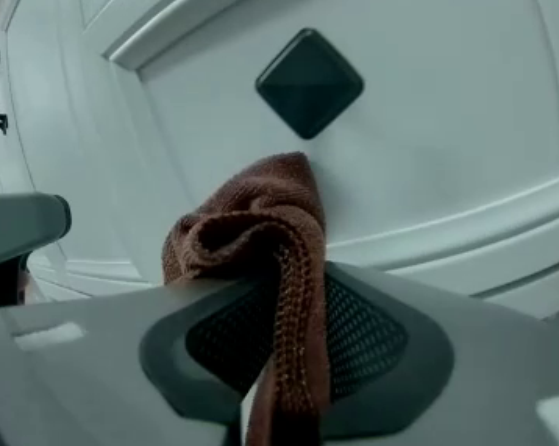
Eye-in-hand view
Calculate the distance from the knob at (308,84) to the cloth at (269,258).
Approximately 7.3 centimetres.
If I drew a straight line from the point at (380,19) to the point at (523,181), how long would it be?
~9.4 centimetres
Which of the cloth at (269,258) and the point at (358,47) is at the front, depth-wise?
Closer: the point at (358,47)
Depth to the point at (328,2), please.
6.2 centimetres from the camera.
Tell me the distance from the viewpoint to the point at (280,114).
The depth is 7.7 centimetres.
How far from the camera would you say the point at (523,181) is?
7.1 centimetres.
